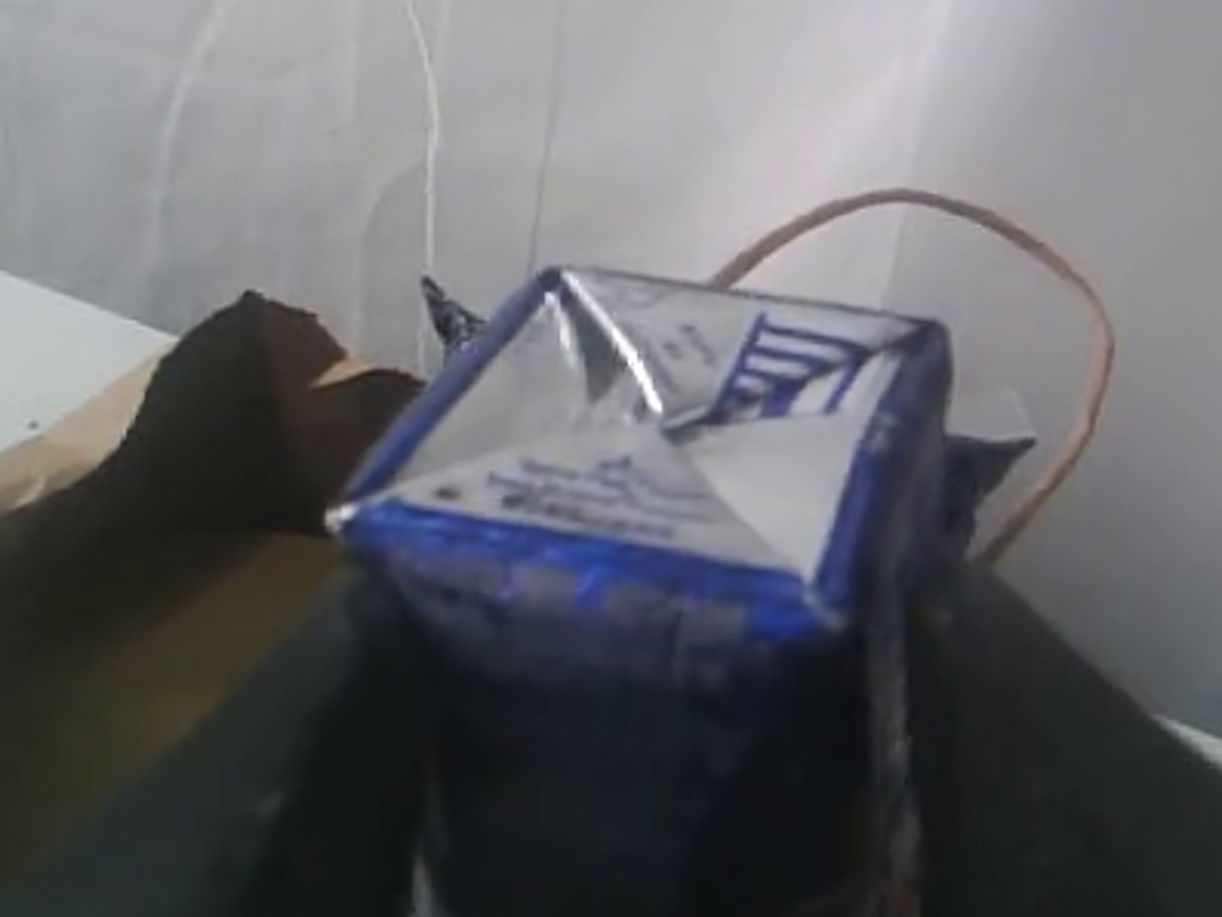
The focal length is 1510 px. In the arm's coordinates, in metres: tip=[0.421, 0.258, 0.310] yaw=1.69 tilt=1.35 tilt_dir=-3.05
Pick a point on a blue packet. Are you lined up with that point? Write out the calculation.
Blue packet: at (638, 530)
Going straight down, the gripper lands at: (626, 681)
Offset right in the image ~ -0.003 m
Offset up in the image ~ -0.007 m, after correcting for the viewing angle (in raw pixels, the point is above the landing spot)
Image right, in the arm's axes = (cos(yaw), sin(yaw)) = (cos(1.69), sin(1.69)) = (-0.119, 0.993)
Image up, in the arm's axes = (-sin(yaw), cos(yaw)) = (-0.993, -0.119)
Move = offset right * image right + offset up * image up = -0.003 * (-0.119, 0.993) + (-0.007) * (-0.993, -0.119) = (0.007, -0.002) m
New position = tip + move = (0.421, 0.258) + (0.007, -0.002) = (0.428, 0.256) m
Length of the move = sqrt(0.007**2 + (-0.002)**2) = 0.007 m
Lined up (within 0.02 m)? 0.007 < 0.02, so yes
